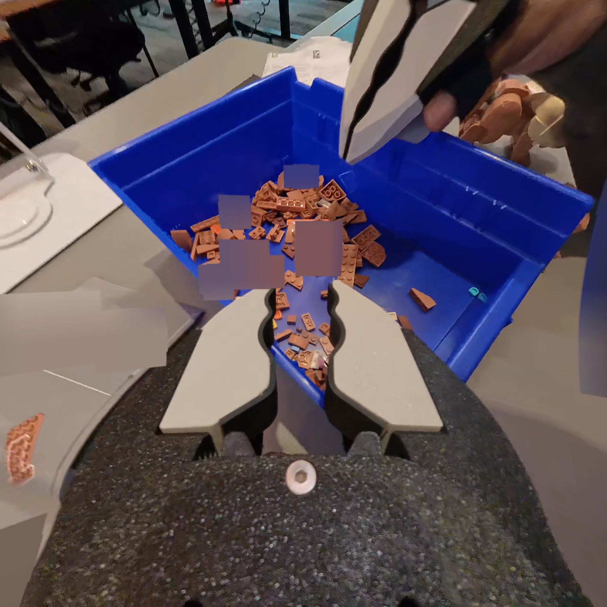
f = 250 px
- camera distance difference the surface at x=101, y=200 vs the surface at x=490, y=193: 11.4 centimeters
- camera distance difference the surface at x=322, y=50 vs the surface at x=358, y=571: 34.8 centimeters
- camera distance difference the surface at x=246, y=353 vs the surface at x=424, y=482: 3.5 centimeters
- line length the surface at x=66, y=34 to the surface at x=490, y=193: 188.0 centimeters
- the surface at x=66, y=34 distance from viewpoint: 113.1 centimeters
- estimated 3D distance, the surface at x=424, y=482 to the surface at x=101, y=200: 40.8 centimeters
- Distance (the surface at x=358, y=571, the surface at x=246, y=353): 5.8 centimeters
